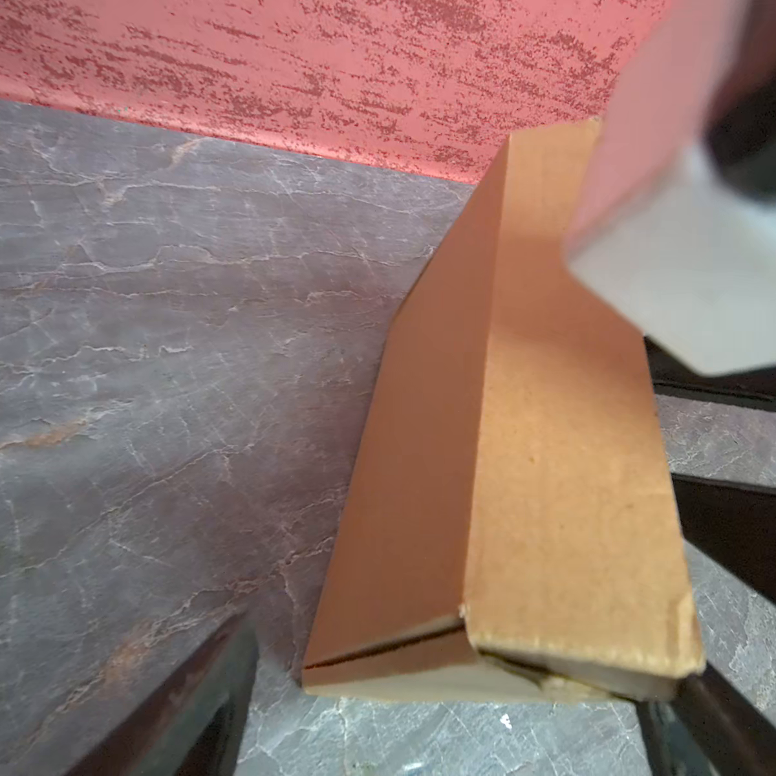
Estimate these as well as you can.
As shown by the wrist cam, the gripper reaches the box at (506, 586) in aim by moving up.
Relative to my fingers, the box at (506, 586) is on my right.
The box at (506, 586) lies at roughly 0.08 m from the camera.
